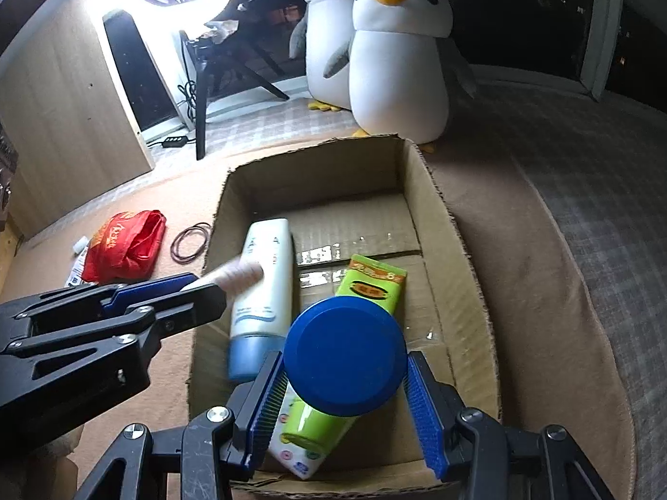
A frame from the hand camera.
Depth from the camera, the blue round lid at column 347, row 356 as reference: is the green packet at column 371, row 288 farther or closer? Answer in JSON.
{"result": "farther"}
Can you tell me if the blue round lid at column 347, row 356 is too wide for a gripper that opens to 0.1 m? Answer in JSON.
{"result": false}
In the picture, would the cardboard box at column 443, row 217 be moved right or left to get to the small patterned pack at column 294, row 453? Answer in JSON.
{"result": "left"}
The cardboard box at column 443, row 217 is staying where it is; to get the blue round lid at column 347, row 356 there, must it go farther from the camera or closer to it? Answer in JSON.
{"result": "farther"}
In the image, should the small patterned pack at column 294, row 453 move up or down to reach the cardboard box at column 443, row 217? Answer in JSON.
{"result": "up"}
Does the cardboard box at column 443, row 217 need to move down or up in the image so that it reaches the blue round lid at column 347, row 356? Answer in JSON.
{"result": "down"}
